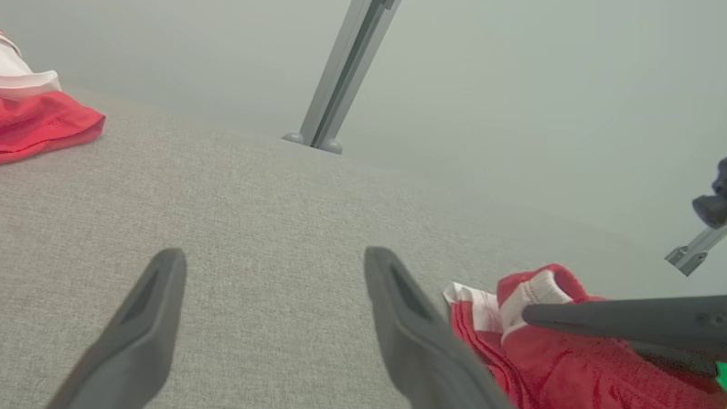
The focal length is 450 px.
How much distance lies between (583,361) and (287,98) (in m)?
0.58

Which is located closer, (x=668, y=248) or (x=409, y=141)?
(x=409, y=141)

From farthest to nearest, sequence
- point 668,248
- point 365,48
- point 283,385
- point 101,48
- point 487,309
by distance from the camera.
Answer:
point 668,248, point 365,48, point 101,48, point 487,309, point 283,385

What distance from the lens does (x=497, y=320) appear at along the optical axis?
0.991 ft

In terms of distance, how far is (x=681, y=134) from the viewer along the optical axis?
958 millimetres

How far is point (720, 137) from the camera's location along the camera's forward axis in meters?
0.98

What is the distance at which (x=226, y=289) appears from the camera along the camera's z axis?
0.24 m

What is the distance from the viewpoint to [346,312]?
0.874ft

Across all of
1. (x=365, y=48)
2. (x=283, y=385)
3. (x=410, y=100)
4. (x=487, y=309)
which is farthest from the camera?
(x=410, y=100)

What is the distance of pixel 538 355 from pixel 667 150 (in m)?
0.89

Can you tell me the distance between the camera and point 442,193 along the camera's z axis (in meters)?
0.49

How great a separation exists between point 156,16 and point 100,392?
0.65m

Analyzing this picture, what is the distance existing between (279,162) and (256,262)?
14.2 centimetres

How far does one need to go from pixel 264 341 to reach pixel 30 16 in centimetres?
60.8

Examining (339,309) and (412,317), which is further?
(339,309)

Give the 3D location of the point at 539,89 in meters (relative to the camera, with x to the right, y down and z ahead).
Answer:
(0.293, -0.196, 0.825)

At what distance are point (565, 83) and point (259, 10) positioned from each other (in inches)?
20.91

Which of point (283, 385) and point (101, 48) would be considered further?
point (101, 48)

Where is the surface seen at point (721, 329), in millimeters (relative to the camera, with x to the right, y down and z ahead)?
(146, 52, 209)

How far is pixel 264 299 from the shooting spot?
0.25 metres

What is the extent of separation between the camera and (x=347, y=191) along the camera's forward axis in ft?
1.29

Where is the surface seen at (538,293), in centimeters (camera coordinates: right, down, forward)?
(9.4, 4.9, 26.8)

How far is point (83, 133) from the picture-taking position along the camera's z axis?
27.9 centimetres
